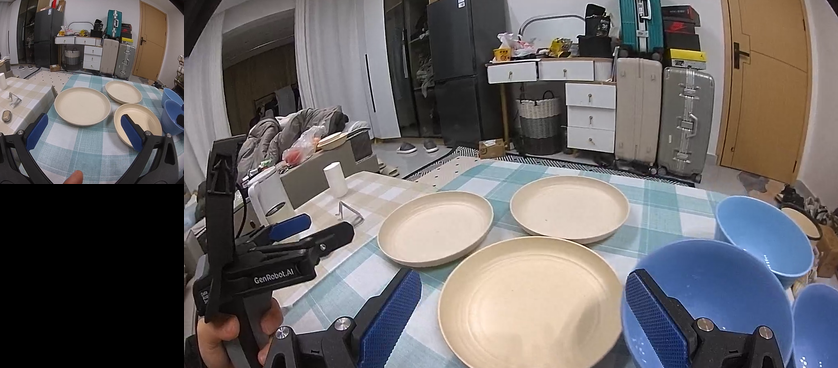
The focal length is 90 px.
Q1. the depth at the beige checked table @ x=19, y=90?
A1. 539 millimeters

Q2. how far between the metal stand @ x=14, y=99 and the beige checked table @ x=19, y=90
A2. 120 millimeters

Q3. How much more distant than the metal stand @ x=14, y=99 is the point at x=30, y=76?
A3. 1256 millimeters

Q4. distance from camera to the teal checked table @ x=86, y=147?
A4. 229 millimeters

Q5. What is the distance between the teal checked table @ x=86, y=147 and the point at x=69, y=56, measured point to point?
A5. 2156 millimeters

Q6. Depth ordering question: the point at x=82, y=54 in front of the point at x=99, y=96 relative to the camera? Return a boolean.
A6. False

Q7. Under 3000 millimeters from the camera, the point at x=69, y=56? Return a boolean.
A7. True

